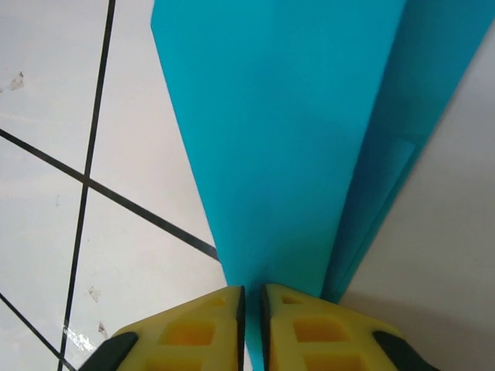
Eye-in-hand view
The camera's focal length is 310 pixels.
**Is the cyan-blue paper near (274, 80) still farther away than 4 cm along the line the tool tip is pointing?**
No.

